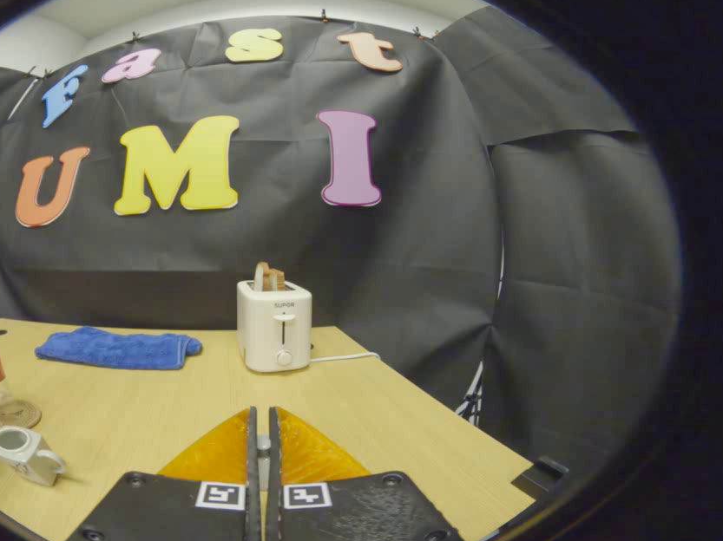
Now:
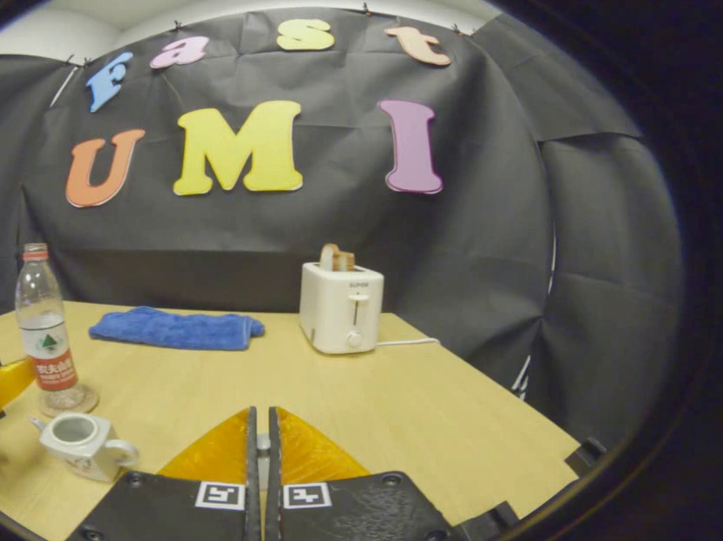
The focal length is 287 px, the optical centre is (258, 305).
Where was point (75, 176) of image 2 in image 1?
[25, 195]
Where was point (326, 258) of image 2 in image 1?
[259, 277]
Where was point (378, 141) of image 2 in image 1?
[316, 154]
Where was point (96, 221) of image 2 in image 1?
[43, 241]
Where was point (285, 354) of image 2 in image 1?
[219, 372]
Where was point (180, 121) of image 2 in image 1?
[123, 139]
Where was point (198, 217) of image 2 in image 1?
[138, 236]
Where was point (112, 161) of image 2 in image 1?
[59, 180]
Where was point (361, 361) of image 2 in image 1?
[294, 378]
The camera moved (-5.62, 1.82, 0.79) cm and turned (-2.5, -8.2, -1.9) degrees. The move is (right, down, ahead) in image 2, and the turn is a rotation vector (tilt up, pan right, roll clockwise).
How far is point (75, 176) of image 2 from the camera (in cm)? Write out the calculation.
Match in image 1: (25, 195)
Lens distortion: too large to triangulate
Depth by eye ~ 76.3 cm
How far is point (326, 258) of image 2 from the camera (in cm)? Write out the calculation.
Match in image 1: (259, 277)
Lens distortion: too large to triangulate
Depth by eye ~ 59.9 cm
